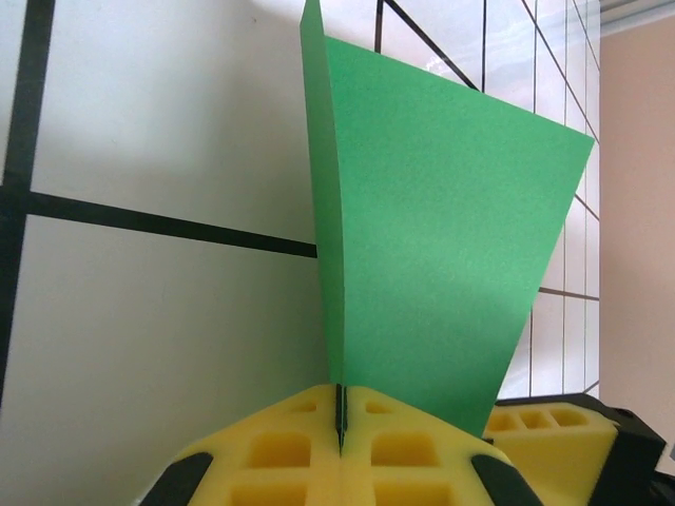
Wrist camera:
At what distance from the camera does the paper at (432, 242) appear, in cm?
~10.6 centimeters.
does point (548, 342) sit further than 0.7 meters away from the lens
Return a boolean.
False
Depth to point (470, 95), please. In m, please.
~0.098 meters.
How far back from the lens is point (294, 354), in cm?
~11.8 centimeters.
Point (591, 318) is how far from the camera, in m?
~0.467 meters.
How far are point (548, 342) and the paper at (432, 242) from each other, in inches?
~10.8 inches.
